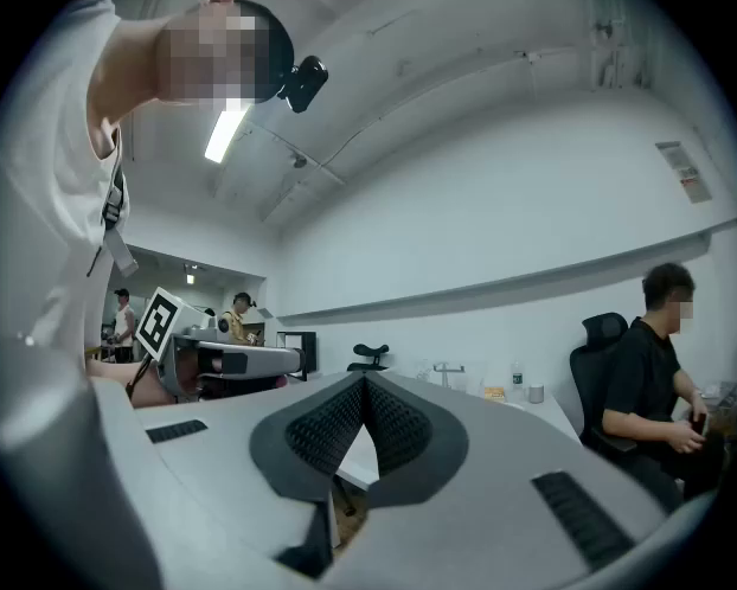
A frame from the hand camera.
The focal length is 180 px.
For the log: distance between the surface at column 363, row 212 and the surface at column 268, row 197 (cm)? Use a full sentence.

Measured in 3D, the distance from the surface at column 363, row 212 to the surface at column 268, row 197 is 180.8 centimetres.

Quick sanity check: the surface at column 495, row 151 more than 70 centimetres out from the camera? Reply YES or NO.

YES

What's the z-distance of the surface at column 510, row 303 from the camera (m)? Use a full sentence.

From the viewpoint of this photo, the surface at column 510, row 303 is 1.037 metres away.

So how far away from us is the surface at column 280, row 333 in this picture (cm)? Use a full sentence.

The distance from the camera to the surface at column 280, row 333 is 204.0 centimetres.

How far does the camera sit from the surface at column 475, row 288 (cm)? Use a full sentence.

The range from the camera to the surface at column 475, row 288 is 119.7 centimetres.

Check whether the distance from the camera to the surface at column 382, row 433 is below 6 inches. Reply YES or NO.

YES

